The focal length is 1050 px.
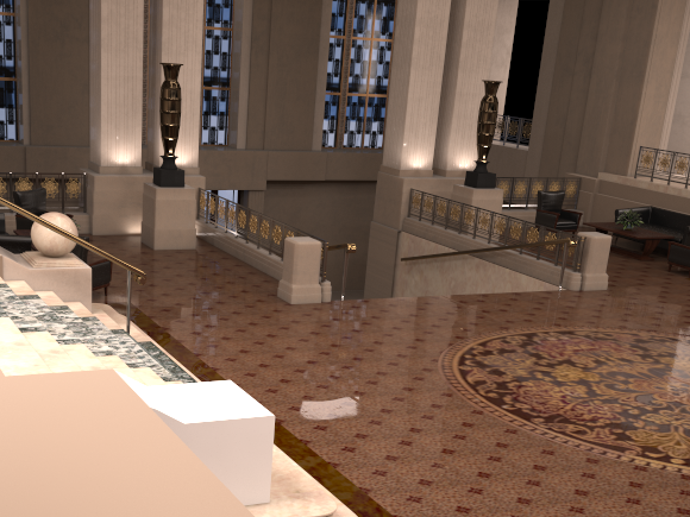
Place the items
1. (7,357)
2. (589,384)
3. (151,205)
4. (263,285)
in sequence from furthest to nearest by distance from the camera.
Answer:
(151,205), (263,285), (589,384), (7,357)

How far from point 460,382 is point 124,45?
9.32 metres

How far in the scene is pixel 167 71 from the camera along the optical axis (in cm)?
1664

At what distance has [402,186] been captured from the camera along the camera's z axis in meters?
20.3

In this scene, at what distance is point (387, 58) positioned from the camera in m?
28.2

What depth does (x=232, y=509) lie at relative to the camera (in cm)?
525

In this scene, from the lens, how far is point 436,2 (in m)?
20.1

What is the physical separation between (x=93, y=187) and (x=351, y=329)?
665cm

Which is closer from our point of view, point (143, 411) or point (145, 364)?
point (143, 411)

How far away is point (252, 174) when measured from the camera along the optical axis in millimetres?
26030

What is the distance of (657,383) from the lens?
11.7 m

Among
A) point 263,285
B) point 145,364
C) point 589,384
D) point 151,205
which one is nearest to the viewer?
point 145,364

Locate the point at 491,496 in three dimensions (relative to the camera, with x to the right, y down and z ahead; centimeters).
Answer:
(116, 185, 814)

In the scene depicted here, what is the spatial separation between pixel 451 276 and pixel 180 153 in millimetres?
5168

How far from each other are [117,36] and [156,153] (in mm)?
1995

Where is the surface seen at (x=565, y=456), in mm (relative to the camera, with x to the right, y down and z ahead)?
(1932, 1725, 9140)

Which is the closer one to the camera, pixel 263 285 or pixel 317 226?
pixel 263 285

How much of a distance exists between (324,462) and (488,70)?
541 inches

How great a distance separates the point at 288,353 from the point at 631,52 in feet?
43.5

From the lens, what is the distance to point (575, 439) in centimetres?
965

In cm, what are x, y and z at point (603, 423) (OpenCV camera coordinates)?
(249, 159, 1015)

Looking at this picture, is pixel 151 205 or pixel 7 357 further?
pixel 151 205

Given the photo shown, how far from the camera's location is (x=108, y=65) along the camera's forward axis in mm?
17516
